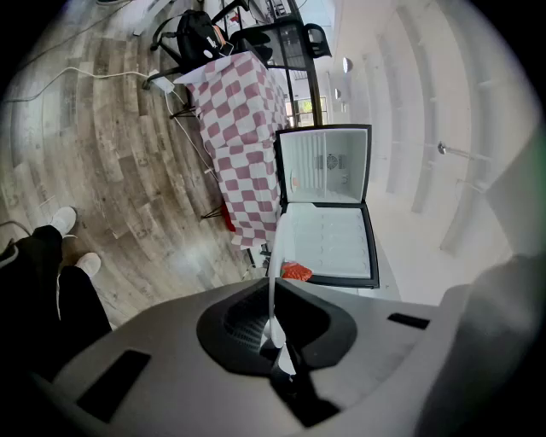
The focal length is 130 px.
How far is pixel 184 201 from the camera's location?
89.4 cm

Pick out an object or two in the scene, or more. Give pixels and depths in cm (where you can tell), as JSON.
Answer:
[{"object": "strawberry", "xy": [295, 271]}, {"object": "plate", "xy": [273, 287], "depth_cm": 9.7}]

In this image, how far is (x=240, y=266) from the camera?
169.2 centimetres

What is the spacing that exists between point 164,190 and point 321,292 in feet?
3.422

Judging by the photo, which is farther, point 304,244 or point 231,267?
point 231,267

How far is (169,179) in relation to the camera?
2.470 ft

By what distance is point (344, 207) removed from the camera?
59.7cm

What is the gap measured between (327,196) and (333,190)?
8.8 centimetres

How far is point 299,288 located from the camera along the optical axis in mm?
85

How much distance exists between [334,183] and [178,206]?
3.726 ft

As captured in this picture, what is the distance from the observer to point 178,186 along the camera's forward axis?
831 mm

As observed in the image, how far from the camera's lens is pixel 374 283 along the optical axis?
0.370m

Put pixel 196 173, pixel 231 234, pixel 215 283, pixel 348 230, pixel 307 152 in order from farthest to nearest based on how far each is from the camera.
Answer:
pixel 231 234
pixel 215 283
pixel 196 173
pixel 307 152
pixel 348 230

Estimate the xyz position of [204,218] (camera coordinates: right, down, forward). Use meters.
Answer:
(-0.623, 0.013, 1.091)

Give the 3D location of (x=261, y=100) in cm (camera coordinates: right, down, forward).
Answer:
(-5.0, -51.8, 45.0)

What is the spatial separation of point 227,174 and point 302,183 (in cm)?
50.0

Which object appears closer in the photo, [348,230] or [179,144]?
[348,230]

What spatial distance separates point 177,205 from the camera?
830 mm
